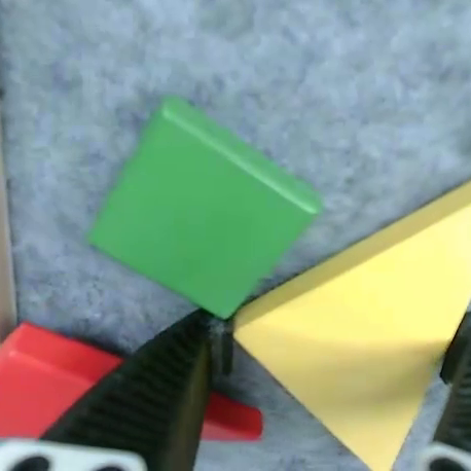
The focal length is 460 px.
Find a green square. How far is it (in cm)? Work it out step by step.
Position in the image: (203, 209)
Opposite edges: (125, 164), (274, 264)
Span in pixels = sqrt((274 - 125)**2 + (264 - 164)**2) = 179 px
Physical span ~ 3.4 cm
Depth = focal length * physical span / span in pixels = 460 * 3.4 / 179 = 8.7 cm
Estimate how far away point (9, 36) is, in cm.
8.4
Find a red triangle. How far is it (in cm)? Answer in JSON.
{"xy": [28, 390], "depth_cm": 10.3}
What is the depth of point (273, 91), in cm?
8.6
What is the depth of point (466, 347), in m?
0.099
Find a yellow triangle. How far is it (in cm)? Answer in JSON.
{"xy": [387, 297], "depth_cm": 9.8}
